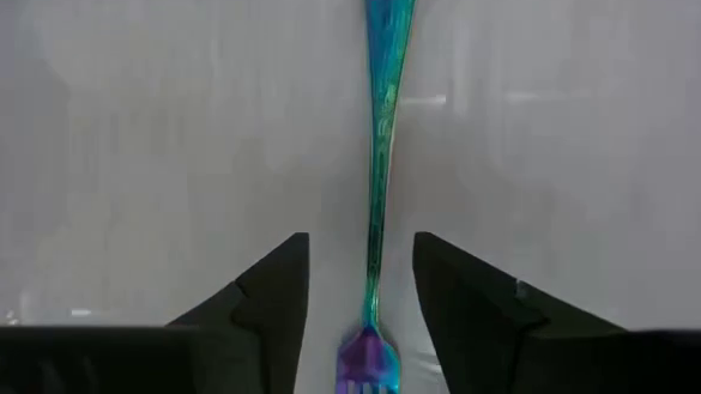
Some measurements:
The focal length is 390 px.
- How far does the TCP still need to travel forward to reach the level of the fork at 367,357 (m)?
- ~0.017 meters
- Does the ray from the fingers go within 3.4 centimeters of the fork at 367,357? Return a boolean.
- False
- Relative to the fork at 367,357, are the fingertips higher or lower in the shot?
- Higher
